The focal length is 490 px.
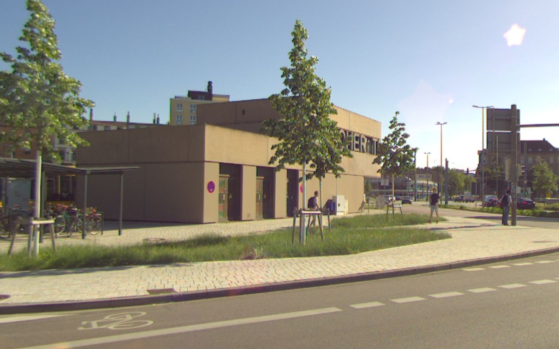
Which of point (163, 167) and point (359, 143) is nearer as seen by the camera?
point (163, 167)

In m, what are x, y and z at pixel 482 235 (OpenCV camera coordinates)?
(6.87, 2.00, 15.86)

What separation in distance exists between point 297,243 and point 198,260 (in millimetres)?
2504

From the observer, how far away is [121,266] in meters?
10.4

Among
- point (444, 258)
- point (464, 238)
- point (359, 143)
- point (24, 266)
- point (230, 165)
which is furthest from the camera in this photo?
point (359, 143)

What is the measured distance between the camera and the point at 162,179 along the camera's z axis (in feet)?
83.3

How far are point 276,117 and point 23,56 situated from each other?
6.08 metres

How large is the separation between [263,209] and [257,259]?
1804 cm

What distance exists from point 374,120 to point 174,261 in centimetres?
3289

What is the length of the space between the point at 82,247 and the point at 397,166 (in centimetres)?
1727

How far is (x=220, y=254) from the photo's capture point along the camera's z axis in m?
12.0

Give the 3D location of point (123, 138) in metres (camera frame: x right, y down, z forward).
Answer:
(-7.85, -1.77, 27.03)

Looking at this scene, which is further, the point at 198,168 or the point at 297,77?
the point at 198,168

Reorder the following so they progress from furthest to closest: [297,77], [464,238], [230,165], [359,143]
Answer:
1. [359,143]
2. [230,165]
3. [464,238]
4. [297,77]

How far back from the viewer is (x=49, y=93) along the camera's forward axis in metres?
12.4

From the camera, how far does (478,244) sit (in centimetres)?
1266

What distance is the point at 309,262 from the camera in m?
10.1

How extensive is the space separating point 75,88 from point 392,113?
17.5 meters

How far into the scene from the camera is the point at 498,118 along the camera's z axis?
25.0 metres

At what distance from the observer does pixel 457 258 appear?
9970mm

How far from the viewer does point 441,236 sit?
52.4ft

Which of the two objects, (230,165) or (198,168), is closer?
(198,168)

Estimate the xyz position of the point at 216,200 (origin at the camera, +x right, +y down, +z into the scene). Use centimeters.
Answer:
(-303, 124, 2538)
